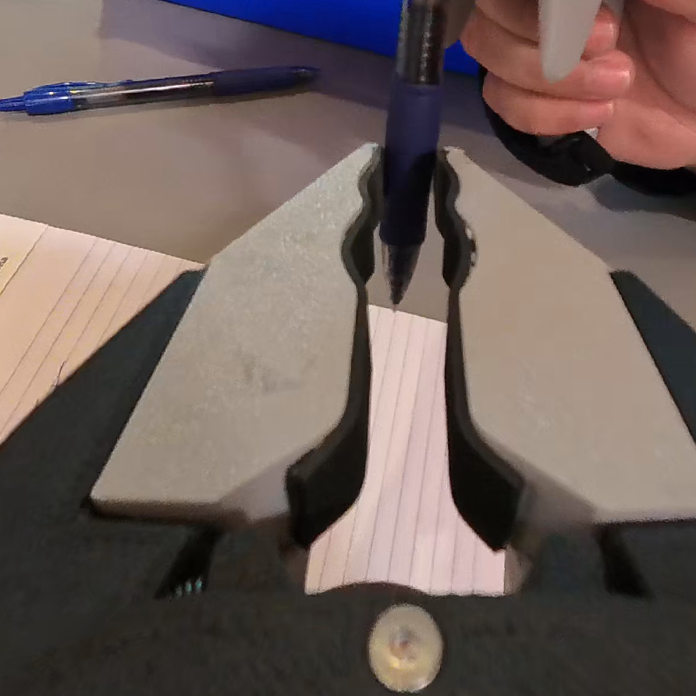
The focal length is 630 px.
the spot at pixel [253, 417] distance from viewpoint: 7.8 cm
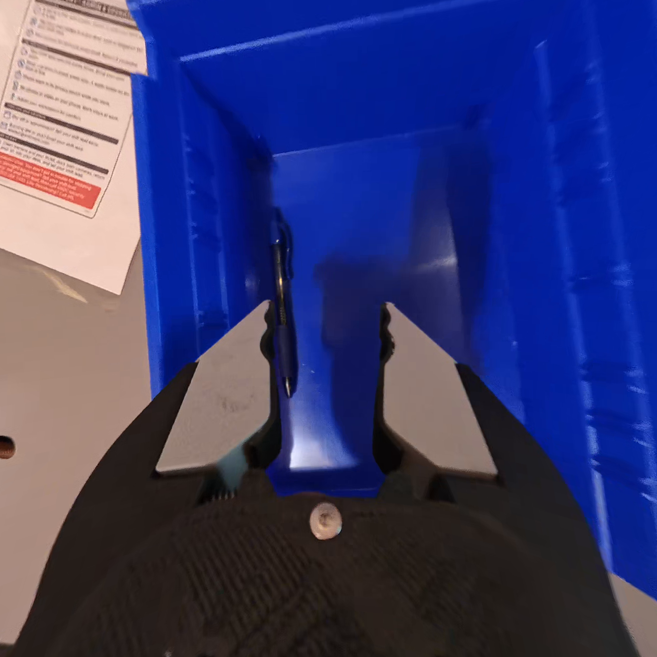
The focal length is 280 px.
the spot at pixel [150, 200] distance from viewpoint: 12.1 cm
